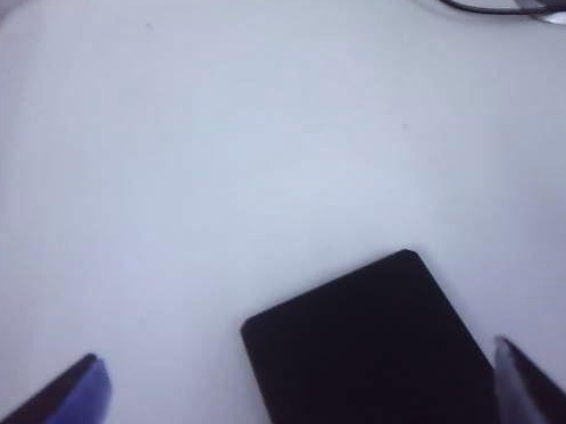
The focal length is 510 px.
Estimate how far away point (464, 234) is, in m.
0.244
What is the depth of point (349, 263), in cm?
23.5
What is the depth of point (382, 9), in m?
0.369
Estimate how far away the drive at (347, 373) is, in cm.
19.4
